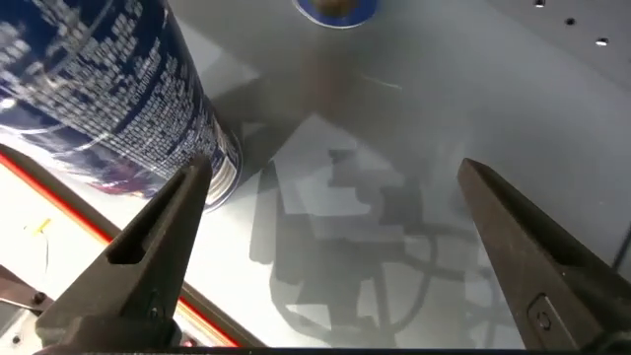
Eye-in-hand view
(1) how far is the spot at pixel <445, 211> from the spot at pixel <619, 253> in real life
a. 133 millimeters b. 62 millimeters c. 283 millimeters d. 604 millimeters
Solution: a.
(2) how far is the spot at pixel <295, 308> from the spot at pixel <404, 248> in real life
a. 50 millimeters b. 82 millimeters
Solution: b.
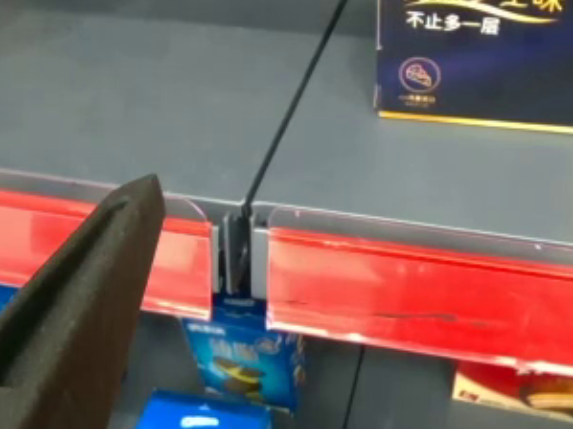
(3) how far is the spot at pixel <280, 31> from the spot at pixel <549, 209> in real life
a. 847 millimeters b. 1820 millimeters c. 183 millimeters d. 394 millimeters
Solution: c.
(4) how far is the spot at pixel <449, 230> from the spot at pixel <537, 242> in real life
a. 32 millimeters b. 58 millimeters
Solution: a.
